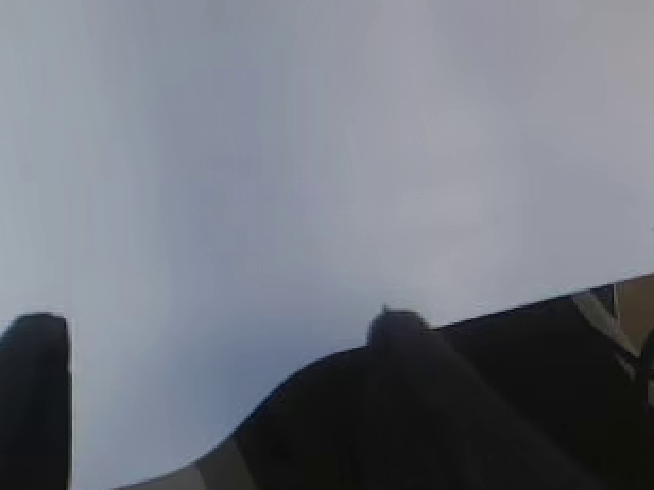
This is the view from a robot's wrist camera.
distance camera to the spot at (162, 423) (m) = 0.34
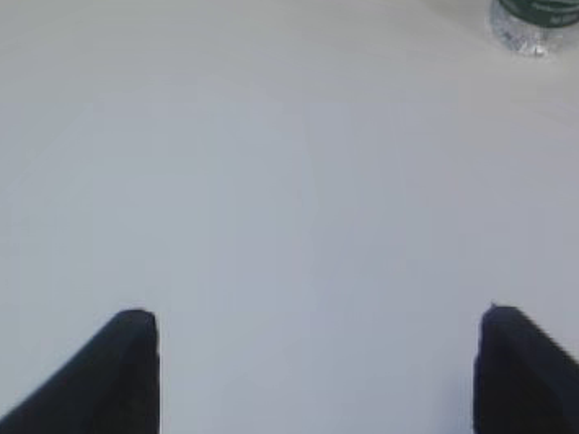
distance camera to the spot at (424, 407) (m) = 0.38
